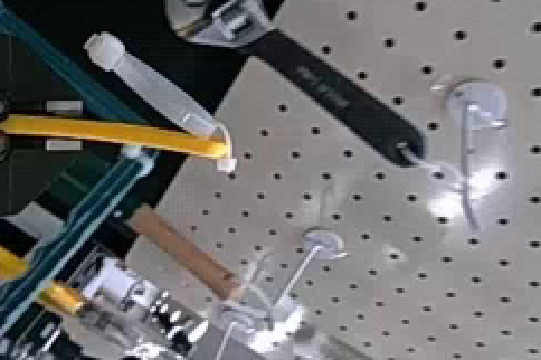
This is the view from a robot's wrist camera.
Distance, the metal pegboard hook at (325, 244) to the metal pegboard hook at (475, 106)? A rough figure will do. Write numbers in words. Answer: Seven inches.
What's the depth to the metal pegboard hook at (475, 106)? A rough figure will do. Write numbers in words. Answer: Twelve inches.
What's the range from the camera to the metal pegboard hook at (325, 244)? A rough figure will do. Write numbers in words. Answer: Sixteen inches.
